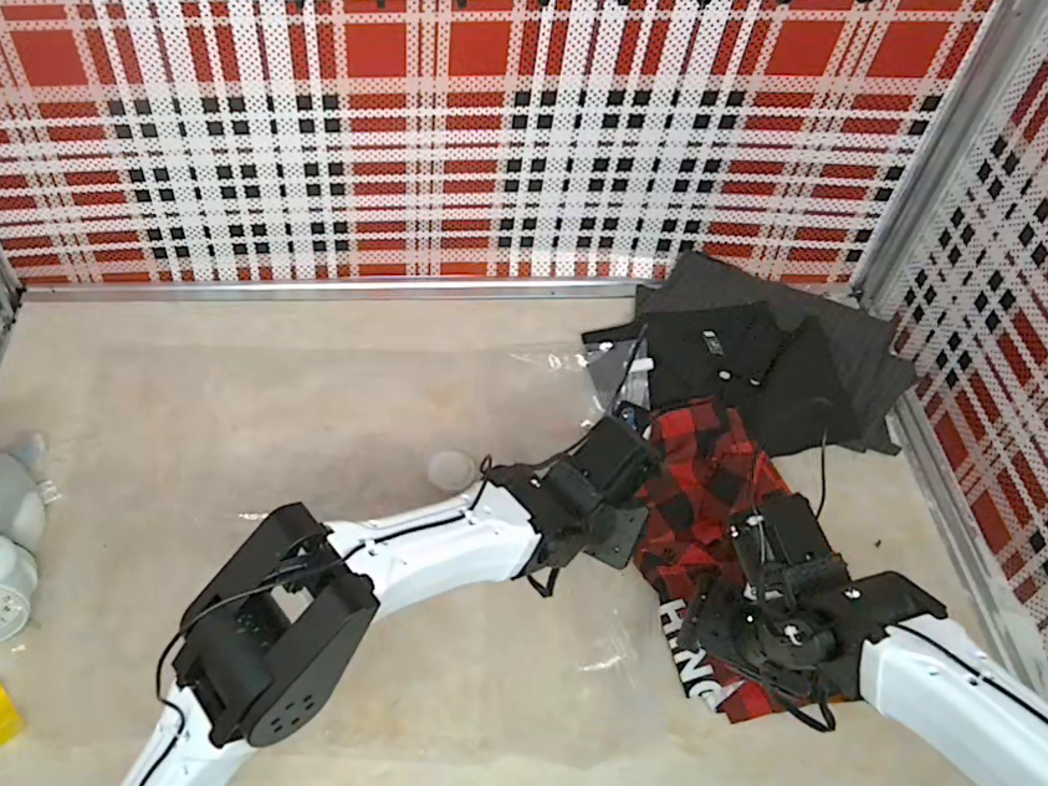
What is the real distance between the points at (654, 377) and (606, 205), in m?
0.278
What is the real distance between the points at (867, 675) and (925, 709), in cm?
4.1
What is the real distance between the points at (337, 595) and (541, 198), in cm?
78.5
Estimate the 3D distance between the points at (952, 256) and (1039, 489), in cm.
30.4
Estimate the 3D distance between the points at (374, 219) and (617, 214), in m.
0.325
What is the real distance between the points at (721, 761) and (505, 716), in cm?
20.4
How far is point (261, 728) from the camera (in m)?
0.545
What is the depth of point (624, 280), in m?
1.275
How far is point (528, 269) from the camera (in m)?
1.281
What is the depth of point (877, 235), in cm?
121.4
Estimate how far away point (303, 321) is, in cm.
121.4
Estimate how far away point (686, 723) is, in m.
0.870
